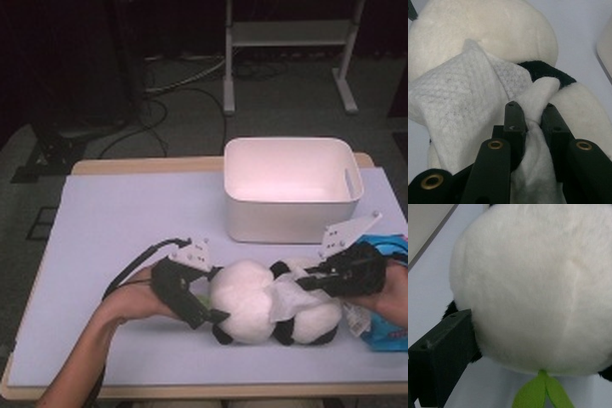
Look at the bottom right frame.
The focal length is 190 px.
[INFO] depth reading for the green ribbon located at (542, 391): 7.2 cm
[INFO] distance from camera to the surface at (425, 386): 6.5 cm
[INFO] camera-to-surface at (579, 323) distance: 8.1 cm
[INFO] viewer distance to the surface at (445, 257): 24.3 cm
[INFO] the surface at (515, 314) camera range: 8.9 cm
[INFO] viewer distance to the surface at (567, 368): 9.6 cm
